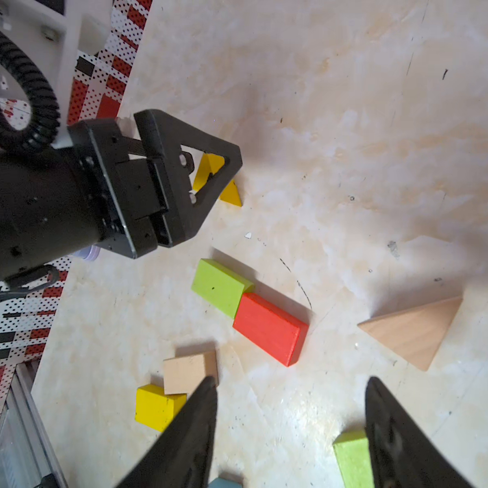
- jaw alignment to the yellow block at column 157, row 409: Left 125 millimeters, down 167 millimeters
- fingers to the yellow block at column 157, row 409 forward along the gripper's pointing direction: 105 millimeters
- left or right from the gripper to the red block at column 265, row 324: Left
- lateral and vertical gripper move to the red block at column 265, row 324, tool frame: Left 16 millimeters, down 62 millimeters
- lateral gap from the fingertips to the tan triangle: Right 67 millimeters
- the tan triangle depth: 146 millimeters
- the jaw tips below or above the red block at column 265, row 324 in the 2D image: Below
